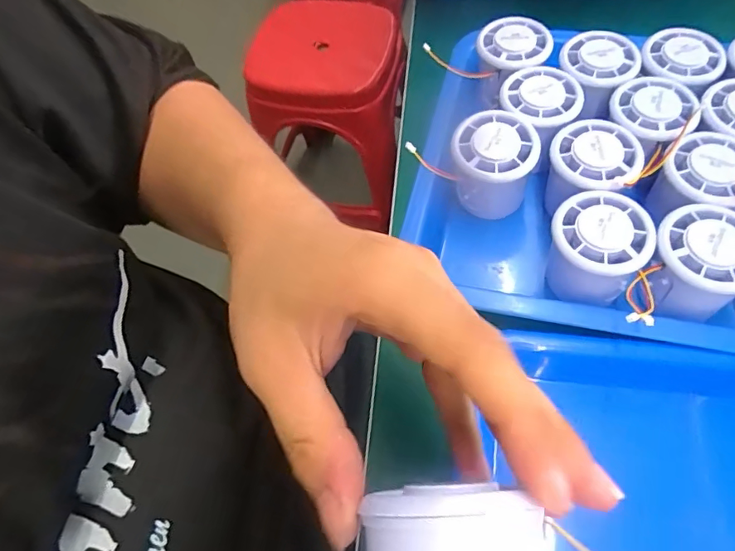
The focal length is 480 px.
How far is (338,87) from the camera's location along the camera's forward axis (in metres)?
0.87

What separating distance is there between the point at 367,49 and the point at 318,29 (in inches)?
4.62

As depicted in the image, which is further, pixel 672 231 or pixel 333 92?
pixel 333 92

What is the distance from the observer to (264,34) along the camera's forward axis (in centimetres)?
99.3

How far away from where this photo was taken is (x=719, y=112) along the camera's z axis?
0.28 metres

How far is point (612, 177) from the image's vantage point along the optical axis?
0.27 meters

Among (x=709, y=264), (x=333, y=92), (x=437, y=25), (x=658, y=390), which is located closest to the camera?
(x=709, y=264)

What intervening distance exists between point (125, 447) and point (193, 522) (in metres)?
0.06

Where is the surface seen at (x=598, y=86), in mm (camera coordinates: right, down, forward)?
(162, -133, 313)

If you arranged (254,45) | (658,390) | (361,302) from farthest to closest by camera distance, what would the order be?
(254,45) > (658,390) > (361,302)

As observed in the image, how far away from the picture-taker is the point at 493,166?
0.954ft

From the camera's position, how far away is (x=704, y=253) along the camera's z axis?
237 millimetres

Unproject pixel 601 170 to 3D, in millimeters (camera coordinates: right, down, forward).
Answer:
(144, -65, 275)

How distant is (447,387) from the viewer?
0.648ft

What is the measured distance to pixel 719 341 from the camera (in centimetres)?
24.1

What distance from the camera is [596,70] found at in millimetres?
315

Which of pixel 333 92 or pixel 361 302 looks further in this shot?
pixel 333 92

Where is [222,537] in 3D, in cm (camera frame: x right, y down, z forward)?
(-7.8, 14.5, 28.6)

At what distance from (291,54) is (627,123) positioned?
2.705 feet

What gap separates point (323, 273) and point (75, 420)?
154mm

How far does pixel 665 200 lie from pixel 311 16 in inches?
36.12

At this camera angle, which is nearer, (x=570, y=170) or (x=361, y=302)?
(x=361, y=302)

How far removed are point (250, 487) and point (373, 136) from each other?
0.77 meters
